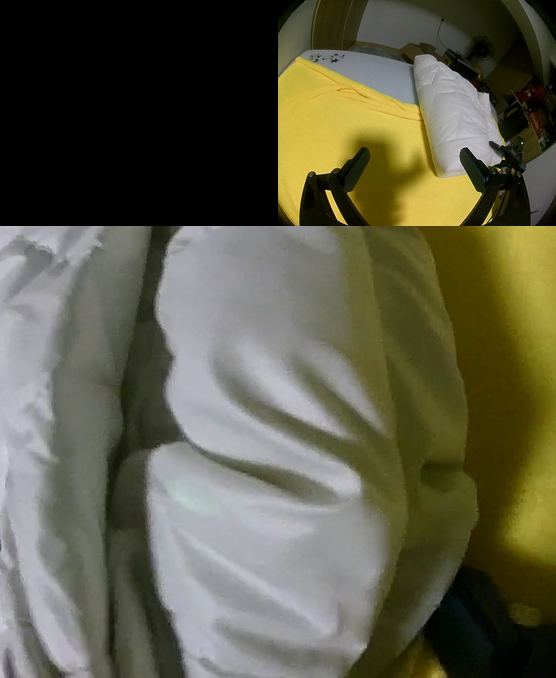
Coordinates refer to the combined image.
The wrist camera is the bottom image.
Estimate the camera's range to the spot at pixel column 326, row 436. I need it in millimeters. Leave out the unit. 67
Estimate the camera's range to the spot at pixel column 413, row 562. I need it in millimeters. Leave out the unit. 88
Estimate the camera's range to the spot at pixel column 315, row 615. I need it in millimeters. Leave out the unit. 67
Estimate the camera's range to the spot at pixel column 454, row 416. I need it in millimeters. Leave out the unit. 94
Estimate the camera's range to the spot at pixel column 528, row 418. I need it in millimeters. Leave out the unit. 104
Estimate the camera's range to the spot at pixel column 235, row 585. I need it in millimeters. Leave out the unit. 69
